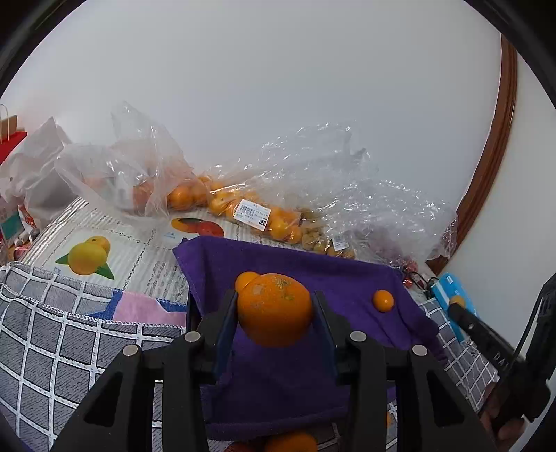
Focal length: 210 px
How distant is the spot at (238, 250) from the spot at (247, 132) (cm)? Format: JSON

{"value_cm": 24}

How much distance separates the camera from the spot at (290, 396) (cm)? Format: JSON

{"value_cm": 15}

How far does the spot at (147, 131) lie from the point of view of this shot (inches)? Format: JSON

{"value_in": 7}

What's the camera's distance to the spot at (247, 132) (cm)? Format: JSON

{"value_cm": 36}

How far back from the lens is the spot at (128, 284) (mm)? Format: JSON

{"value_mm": 188}

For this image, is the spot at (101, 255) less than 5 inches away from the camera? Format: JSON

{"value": false}

